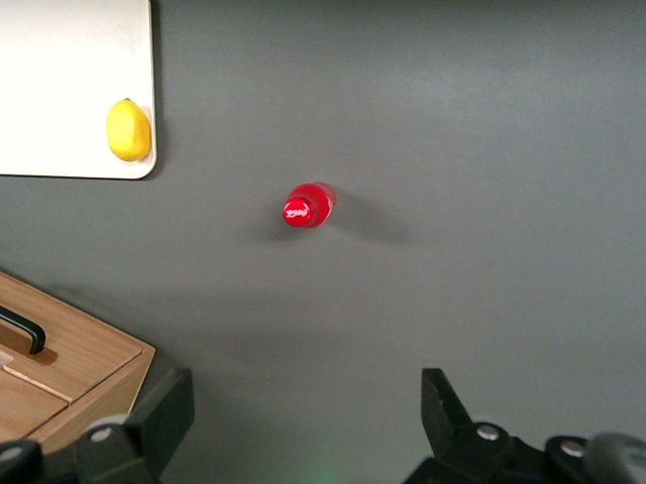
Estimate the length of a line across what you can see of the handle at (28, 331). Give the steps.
Physical size ≈ 6.3 cm
Opposite edges: (11, 311), (43, 348)
Apparent size = sqrt((43 - 11)^2 + (348 - 311)^2) = 49 px
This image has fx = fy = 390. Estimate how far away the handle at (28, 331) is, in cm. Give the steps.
Depth = focal length * physical size / apparent size = 390 * 6.3 / 49 = 50.1 cm
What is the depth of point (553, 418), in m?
0.591
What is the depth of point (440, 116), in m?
0.528
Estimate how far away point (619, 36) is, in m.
0.496
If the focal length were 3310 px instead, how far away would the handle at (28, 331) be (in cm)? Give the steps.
Depth = focal length * physical size / apparent size = 3310 * 6.3 / 49 = 425.6 cm
